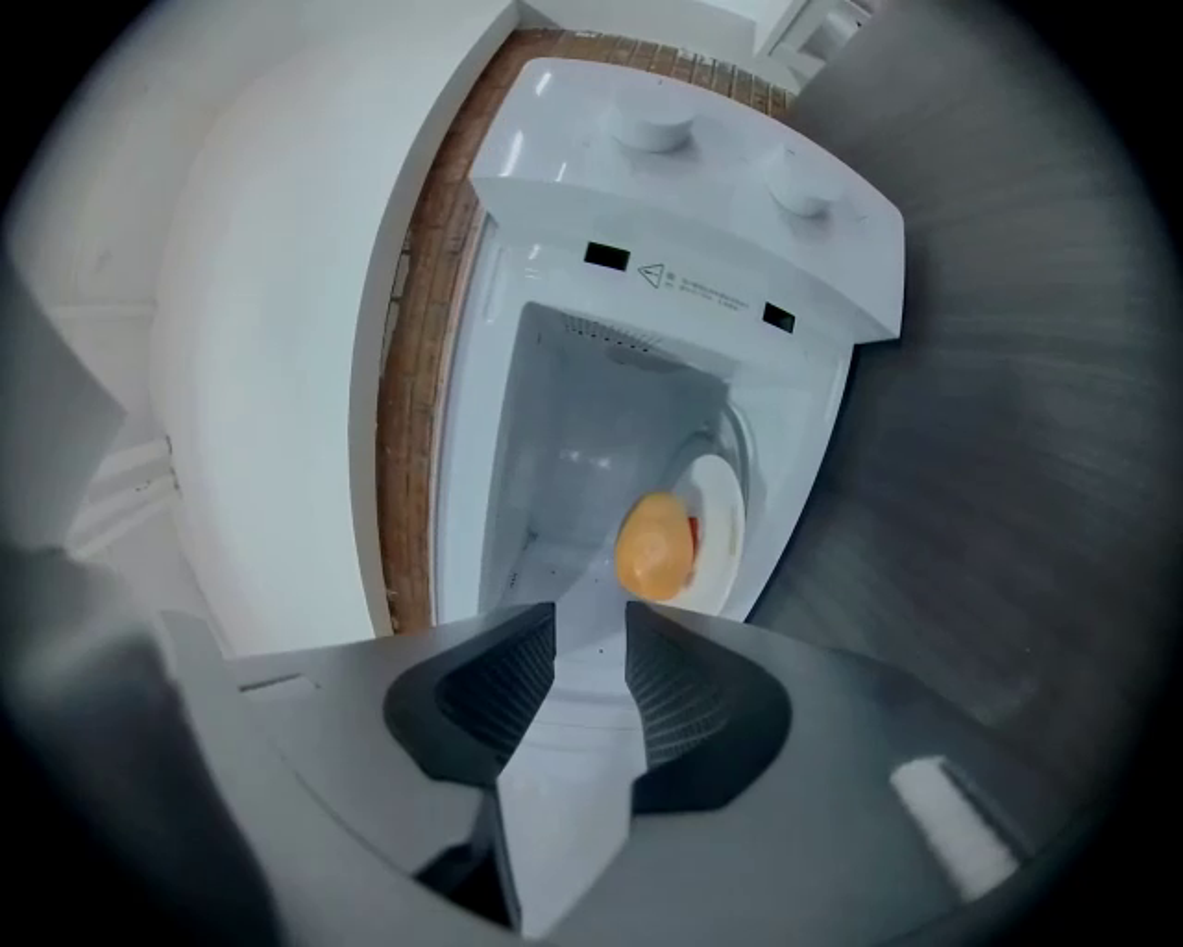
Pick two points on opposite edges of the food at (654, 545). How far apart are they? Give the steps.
Physical span ~ 6.6 cm
Edges: (615, 540), (696, 552)
Span in pixels = sqrt((696 - 615)**2 + (552 - 540)**2) = 82 px
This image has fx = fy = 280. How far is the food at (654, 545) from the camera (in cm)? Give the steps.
Distance = focal length * physical span / span in pixels = 280 * 6.6 / 82 = 22.5 cm
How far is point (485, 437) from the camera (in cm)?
15.1
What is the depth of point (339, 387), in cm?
46.9
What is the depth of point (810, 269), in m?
0.104
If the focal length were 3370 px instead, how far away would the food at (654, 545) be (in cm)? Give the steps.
Distance = focal length * physical span / span in pixels = 3370 * 6.6 / 82 = 271.2 cm
